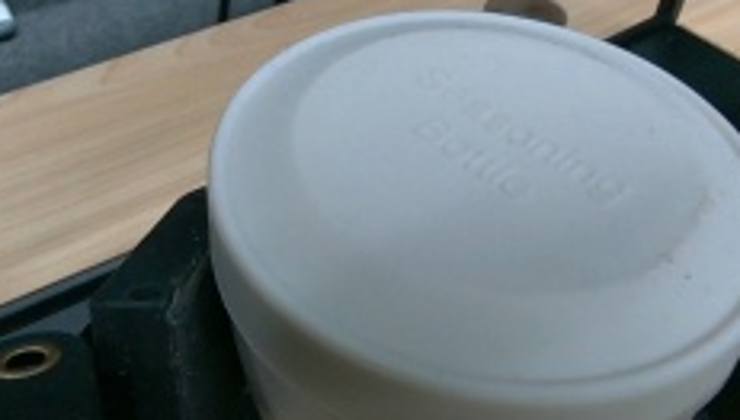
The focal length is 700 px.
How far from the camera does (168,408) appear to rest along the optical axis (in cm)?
7.7

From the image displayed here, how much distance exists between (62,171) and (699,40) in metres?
0.33

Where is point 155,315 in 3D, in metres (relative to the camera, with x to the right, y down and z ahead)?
(-0.022, 0.011, 0.074)

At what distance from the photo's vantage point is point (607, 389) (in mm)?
56

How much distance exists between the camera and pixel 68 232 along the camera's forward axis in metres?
0.29

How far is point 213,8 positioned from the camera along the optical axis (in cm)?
158.1

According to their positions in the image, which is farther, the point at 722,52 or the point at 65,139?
the point at 722,52

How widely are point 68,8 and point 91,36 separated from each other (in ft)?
0.45

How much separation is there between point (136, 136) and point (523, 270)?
0.30 metres

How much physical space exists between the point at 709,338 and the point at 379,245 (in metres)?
0.03

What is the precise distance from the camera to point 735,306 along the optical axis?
2.44 inches

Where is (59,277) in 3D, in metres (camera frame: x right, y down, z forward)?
(-0.119, 0.026, 0.272)

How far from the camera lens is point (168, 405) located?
77 millimetres

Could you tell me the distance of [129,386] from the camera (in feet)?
0.25

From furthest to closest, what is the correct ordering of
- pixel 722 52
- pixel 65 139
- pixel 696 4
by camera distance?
pixel 696 4, pixel 722 52, pixel 65 139

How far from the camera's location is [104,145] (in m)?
0.33

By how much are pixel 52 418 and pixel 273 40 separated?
345 mm

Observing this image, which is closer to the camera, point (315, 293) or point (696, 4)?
point (315, 293)

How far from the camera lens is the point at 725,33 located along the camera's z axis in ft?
1.31

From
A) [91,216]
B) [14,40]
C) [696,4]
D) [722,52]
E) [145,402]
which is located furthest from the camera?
[14,40]

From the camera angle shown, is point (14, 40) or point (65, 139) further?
point (14, 40)

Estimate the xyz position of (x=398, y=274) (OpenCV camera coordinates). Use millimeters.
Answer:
(3, 6, 61)
